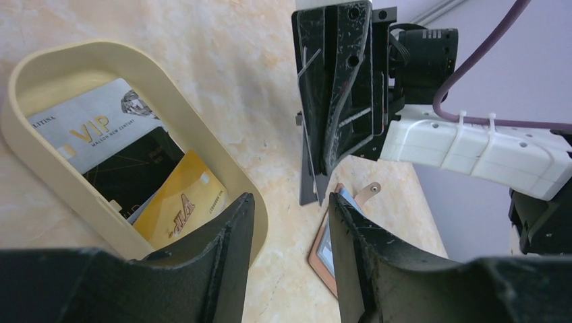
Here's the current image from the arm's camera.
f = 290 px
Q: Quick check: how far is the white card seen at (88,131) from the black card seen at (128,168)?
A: 3.5 cm
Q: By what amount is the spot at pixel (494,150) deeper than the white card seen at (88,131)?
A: 9.8 cm
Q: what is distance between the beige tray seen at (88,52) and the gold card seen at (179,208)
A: 12.2 cm
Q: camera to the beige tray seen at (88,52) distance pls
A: 19.0 cm
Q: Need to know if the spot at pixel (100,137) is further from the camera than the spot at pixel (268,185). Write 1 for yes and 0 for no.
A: 0
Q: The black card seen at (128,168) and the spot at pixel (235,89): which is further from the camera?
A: the spot at pixel (235,89)
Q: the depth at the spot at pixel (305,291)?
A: 31.1 cm
